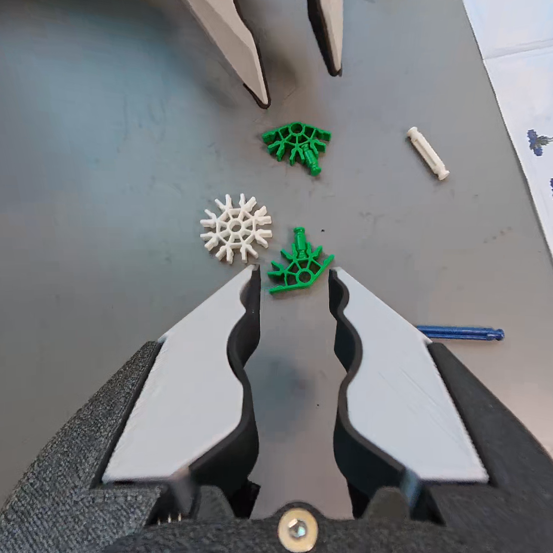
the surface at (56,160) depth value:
21 centimeters.
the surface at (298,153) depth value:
20 centimeters.
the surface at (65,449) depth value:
7 centimeters.
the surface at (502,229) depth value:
18 centimeters.
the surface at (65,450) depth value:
7 centimeters.
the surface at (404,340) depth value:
9 centimeters.
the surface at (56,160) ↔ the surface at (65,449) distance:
20 centimeters.
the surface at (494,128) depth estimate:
20 centimeters.
